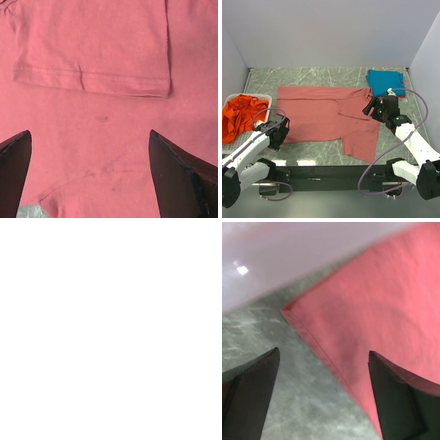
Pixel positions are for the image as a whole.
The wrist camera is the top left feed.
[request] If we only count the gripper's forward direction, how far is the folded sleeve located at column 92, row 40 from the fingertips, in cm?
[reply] 14.5
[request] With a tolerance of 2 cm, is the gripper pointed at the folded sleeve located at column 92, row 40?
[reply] no
